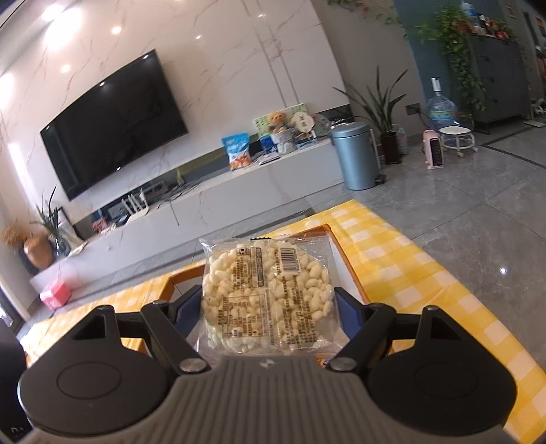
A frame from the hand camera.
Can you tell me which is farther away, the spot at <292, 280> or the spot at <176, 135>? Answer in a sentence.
Depth comparison of the spot at <292, 280> and the spot at <176, 135>: the farther is the spot at <176, 135>.
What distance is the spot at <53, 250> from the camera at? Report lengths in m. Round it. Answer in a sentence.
The scene depth at the spot at <53, 250> is 1.8 m.
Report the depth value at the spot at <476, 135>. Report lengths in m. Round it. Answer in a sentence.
The scene depth at the spot at <476, 135> is 1.6 m.
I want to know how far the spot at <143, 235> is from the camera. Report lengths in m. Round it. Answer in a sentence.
The camera is separated from the spot at <143, 235> by 1.7 m.
